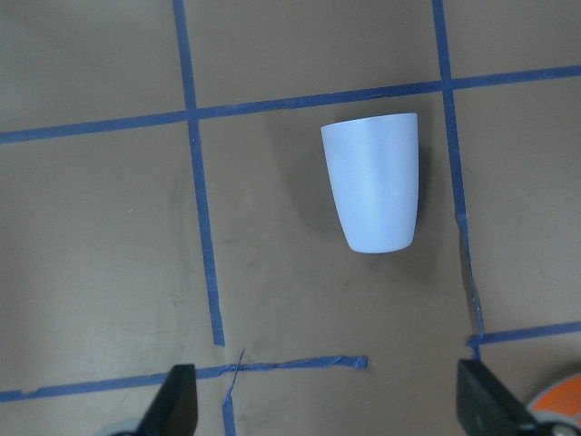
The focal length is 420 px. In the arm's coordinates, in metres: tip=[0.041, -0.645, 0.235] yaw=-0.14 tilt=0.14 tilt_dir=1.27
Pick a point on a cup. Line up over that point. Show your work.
Cup: at (372, 182)
Where the gripper would land: (302, 288)
Offset right in the image ~ 0.053 m
Offset up in the image ~ 0.090 m
Image right, in the arm's axes = (cos(yaw), sin(yaw)) = (cos(-0.14), sin(-0.14)) = (0.990, -0.140)
Image up, in the arm's axes = (-sin(yaw), cos(yaw)) = (0.140, 0.990)
Move = offset right * image right + offset up * image up = 0.053 * (0.990, -0.140) + 0.090 * (0.140, 0.990) = (0.065, 0.082) m
New position = tip + move = (0.041, -0.645) + (0.065, 0.082) = (0.106, -0.563) m
Length of the move = sqrt(0.065**2 + 0.082**2) = 0.105 m
Lined up before the move (within 0.02 m)? 0.105 >= 0.02, so no
